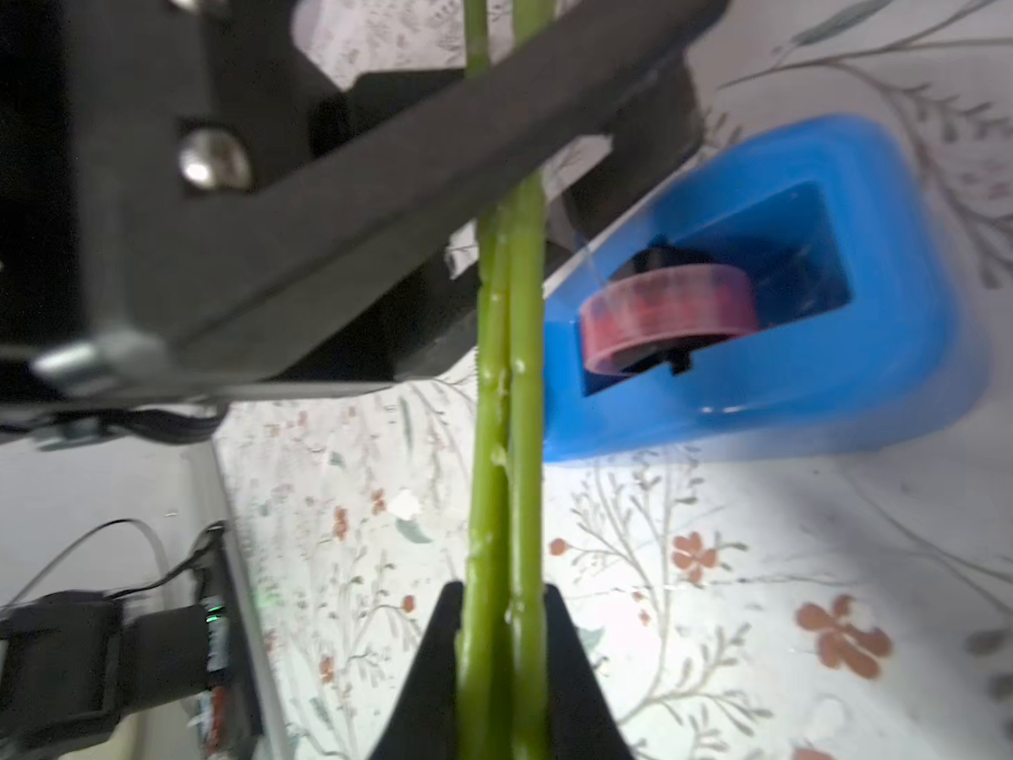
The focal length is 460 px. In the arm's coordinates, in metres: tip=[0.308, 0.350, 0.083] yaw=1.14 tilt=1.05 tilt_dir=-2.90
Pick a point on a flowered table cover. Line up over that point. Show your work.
Flowered table cover: at (905, 605)
Spot straight below the gripper: (664, 576)
Error right in the picture ≈ 0.057 m
Error up in the picture ≈ 0.001 m
Picture right, in the arm's axes = (cos(yaw), sin(yaw)) = (cos(1.14), sin(1.14)) = (0.418, 0.909)
Picture up, in the arm's axes = (-sin(yaw), cos(yaw)) = (-0.909, 0.418)
Move = error right × picture right + error up × picture up = 0.057 × (0.418, 0.909) + 0.001 × (-0.909, 0.418) = (0.023, 0.052) m
Goal = tip + move = (0.308, 0.350) + (0.023, 0.052) = (0.331, 0.402) m
Distance to move = √(0.023² + 0.052²) = 0.057 m
Lined up to begin with (within 0.02 m)? 0.057 ≥ 0.02, so no
